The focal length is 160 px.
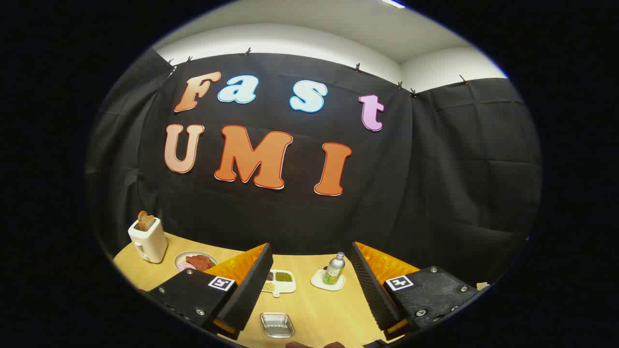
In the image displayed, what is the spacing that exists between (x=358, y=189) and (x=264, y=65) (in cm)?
96.1

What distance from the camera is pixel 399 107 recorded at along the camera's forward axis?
2.641 ft

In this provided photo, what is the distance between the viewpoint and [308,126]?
729 mm

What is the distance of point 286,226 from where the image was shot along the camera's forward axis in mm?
784

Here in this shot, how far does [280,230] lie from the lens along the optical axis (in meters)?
0.780

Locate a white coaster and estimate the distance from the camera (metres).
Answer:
[318, 280], 0.504 metres

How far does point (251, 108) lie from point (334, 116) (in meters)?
0.423

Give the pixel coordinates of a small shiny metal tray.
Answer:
[277,324]

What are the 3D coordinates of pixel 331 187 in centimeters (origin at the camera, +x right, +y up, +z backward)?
(9.2, -4.0, -80.0)

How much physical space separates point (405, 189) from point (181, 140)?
4.427 ft

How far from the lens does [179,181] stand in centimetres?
64.1

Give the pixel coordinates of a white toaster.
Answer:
(148, 239)

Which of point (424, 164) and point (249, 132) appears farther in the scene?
point (424, 164)

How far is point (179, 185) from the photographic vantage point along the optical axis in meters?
0.644

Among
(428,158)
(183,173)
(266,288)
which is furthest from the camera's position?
(428,158)

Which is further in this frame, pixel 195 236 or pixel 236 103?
pixel 195 236

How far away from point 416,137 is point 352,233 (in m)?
0.787

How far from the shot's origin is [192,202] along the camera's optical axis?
67.2 cm

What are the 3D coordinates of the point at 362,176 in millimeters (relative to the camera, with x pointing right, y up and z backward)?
(260, 23, -821)

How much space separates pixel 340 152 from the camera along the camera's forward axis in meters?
0.780
